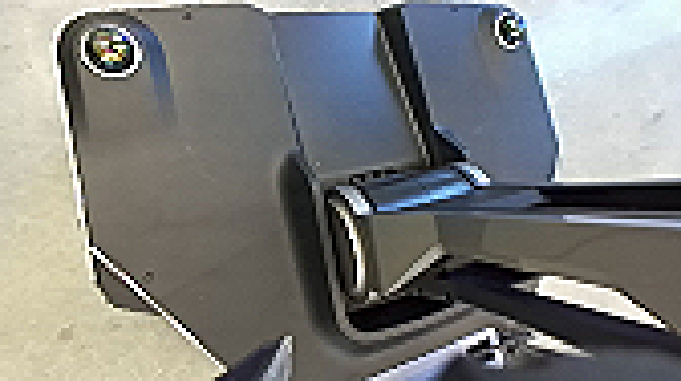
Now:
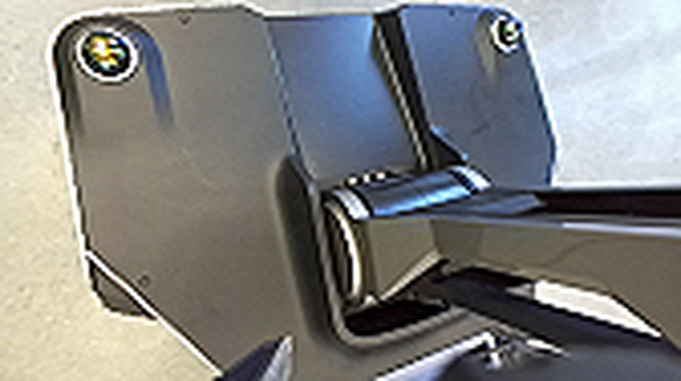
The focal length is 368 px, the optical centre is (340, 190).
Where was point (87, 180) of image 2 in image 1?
[91, 174]
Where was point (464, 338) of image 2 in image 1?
[467, 334]
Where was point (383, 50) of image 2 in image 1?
[387, 51]
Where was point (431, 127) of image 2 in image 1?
[435, 127]
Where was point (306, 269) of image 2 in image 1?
[309, 265]
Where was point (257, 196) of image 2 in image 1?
[260, 192]
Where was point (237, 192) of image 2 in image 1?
[240, 188]
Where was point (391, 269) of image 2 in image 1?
[394, 265]
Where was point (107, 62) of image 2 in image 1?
[111, 59]
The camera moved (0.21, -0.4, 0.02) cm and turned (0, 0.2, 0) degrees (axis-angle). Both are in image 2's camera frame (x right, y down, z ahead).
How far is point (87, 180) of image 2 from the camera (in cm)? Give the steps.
Match in image 1: (91, 174)
Lens distortion: small
Without the rotation = (91, 174) rotated by (0, -0.2, 0) degrees = (89, 174)
Shift in y = 174 - 180 = -6 px, too small to triangulate
Estimated depth ~ 35.9 cm
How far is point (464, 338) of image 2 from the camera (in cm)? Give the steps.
Match in image 1: (467, 334)
Lens distortion: small
Without the rotation = (467, 334) rotated by (0, -0.2, 0) degrees = (466, 334)
Shift in y = 334 - 338 = -4 px, too small to triangulate
Estimated depth ~ 47.9 cm
